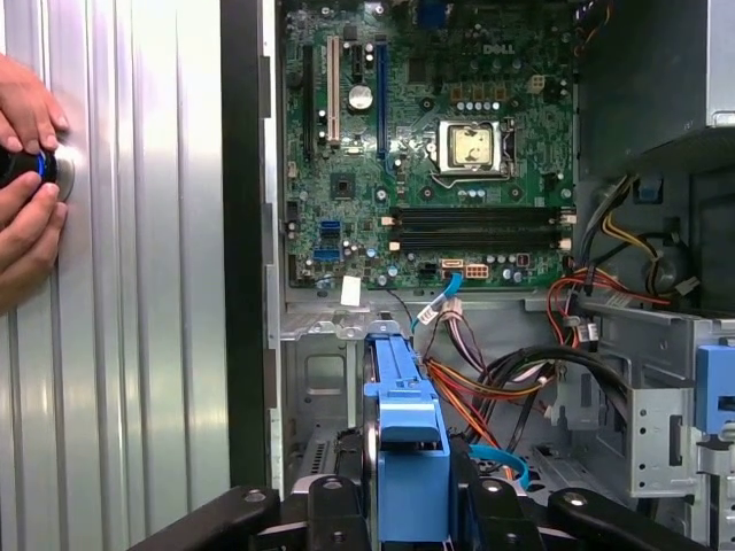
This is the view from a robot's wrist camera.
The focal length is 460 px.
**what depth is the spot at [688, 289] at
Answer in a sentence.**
I'd say 382 mm.

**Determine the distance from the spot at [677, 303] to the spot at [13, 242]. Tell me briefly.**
Straight line: 548 mm.

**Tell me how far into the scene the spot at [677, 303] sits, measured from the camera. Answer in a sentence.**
The spot at [677, 303] sits about 379 mm away.

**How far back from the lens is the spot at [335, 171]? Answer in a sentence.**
I'd estimate 388 mm.

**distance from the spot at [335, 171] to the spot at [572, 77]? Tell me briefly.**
Estimated: 219 mm.

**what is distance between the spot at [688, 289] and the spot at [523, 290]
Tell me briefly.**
Estimated: 137 mm.

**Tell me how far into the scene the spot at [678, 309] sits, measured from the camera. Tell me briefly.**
About 368 mm.

